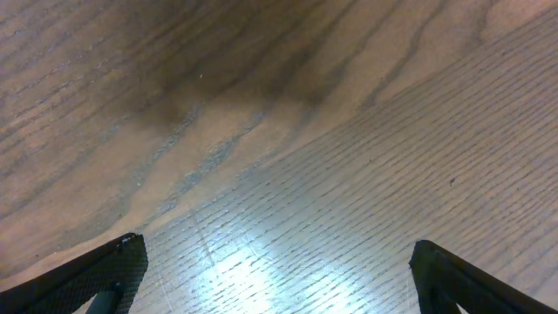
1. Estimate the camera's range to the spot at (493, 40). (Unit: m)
I'd say 0.158 m.
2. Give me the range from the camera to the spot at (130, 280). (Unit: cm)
Close to 8.9 cm.
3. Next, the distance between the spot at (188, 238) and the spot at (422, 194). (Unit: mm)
Estimated: 141 mm.
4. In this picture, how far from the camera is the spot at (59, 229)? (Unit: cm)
The spot at (59, 229) sits about 16.0 cm away.
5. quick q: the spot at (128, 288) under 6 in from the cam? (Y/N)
Y
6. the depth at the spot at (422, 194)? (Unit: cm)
That's 16.9 cm.
